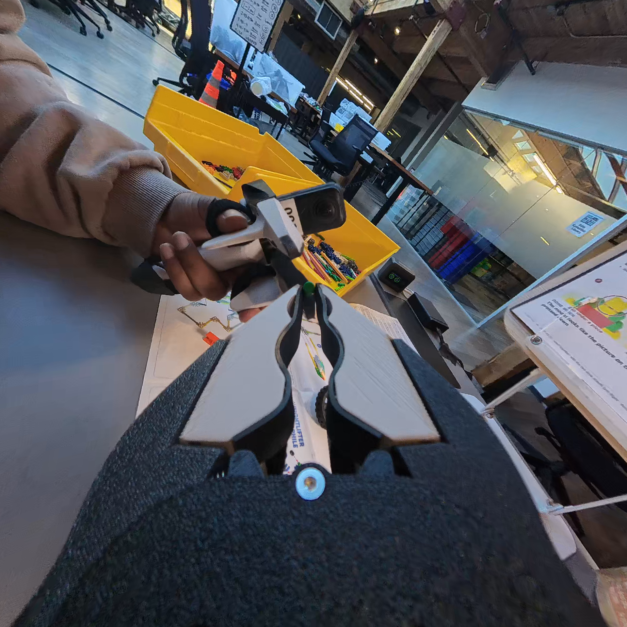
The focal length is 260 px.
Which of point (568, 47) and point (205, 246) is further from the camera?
point (568, 47)

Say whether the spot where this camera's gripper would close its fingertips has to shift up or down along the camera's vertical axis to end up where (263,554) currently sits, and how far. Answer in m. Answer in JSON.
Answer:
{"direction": "down", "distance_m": 0.054}

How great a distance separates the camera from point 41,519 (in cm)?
13.3

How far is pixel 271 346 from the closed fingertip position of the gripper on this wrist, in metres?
0.07

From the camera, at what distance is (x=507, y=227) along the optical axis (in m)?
3.93

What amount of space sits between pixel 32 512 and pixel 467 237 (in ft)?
18.26

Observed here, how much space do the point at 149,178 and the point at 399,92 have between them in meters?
5.98

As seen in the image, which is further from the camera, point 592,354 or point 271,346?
point 592,354

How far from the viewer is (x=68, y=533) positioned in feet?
0.44

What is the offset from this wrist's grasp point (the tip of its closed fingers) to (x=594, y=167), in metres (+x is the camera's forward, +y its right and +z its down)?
(3.100, 3.474, -1.792)

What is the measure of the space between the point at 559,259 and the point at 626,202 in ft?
2.54

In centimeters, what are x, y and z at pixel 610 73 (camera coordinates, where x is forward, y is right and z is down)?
(329.9, 372.4, -300.8)

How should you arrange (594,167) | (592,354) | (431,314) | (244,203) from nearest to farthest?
(244,203) < (592,354) < (431,314) < (594,167)

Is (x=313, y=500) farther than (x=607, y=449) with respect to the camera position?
No

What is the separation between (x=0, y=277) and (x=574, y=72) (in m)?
6.15

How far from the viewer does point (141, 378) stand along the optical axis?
0.672ft

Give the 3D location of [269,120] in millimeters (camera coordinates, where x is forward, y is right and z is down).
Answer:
(2999, -501, -2194)

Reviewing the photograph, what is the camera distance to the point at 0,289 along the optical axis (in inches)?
7.62

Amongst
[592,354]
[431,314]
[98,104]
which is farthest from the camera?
[98,104]

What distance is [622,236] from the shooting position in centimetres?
341.5

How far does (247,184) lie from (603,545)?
294.6 centimetres

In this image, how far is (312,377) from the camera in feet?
1.01

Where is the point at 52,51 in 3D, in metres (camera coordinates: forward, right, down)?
(2.197, -2.181, -2.189)

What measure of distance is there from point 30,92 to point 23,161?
0.181 ft

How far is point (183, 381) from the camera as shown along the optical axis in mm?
79

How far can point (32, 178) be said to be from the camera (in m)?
0.22

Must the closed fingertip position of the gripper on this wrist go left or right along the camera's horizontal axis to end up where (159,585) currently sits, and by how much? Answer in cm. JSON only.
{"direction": "left", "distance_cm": 2.3}
